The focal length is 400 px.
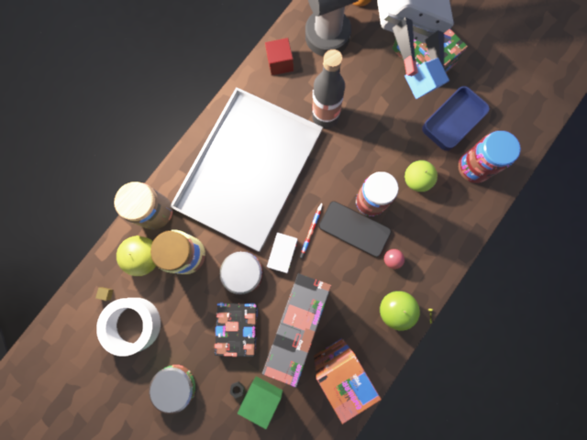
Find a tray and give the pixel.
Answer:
[455, 118]

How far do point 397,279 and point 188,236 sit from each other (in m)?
0.43

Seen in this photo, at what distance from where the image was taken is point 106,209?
1.76 meters

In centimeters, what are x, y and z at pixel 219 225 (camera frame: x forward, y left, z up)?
(85.8, 15.8, -1.1)

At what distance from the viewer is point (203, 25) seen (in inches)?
74.68

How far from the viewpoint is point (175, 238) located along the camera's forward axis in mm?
747

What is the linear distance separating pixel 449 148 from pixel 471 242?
20.4 centimetres

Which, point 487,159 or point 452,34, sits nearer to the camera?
point 487,159

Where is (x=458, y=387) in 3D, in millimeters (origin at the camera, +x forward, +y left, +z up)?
(1600, -656, -667)

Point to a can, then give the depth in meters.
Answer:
(241,272), 0.808 meters

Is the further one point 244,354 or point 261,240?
point 261,240

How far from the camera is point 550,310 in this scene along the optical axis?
1.64 metres

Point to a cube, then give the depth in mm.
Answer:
[260,402], 742 mm

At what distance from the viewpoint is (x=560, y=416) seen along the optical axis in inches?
61.89

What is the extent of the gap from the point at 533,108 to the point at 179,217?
812 mm

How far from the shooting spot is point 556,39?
911mm

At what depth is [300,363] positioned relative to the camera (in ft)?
2.02

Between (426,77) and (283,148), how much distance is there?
403mm

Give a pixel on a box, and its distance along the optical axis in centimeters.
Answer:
[236, 330], 79.5 centimeters

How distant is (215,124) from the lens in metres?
0.90

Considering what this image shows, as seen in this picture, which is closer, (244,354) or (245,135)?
(244,354)
